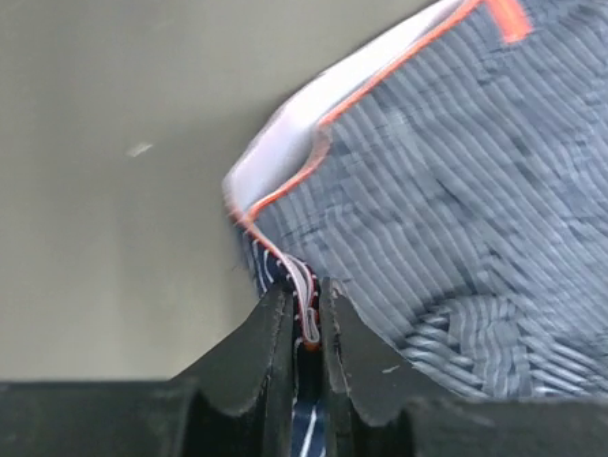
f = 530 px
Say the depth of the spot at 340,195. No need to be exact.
approx. 24 cm
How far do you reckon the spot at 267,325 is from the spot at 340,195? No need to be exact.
approx. 14 cm
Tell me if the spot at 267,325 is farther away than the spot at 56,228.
no
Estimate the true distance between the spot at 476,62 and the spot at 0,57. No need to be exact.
approx. 20 cm
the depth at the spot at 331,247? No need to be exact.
approx. 25 cm
